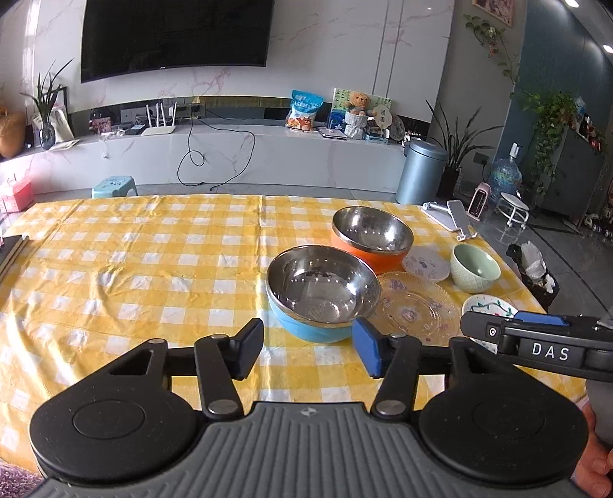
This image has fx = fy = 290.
The straight-line distance between the blue bowl at pixel (322, 293) and the table at pixel (134, 276) is twenty-seven centimetres.
Between the blue bowl at pixel (322, 293) and pixel (333, 107), the one lying at greater depth is pixel (333, 107).
Pixel (158, 140) appears at a camera distance of one hundred thirty-one centimetres.
Taking depth into account, pixel (197, 114) and pixel (141, 92) are forty centimetres apart.
